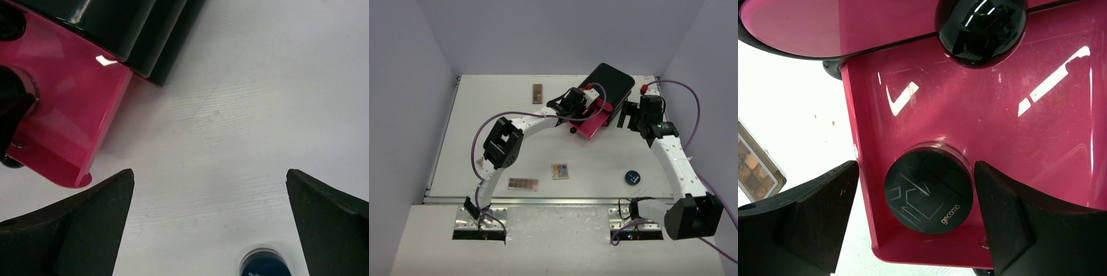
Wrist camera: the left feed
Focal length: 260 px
Along the approach axis only, how far from the fingertips to the box @ column 131, row 11?
=> 10.2 centimeters.
Which way should I jog the tool to line it up with the box @ column 131, row 11, left or right?
=> Left.
Left/right offset of the blue compact @ column 264, row 275 with respect to the end effector?
=> Right 6.6 centimeters.
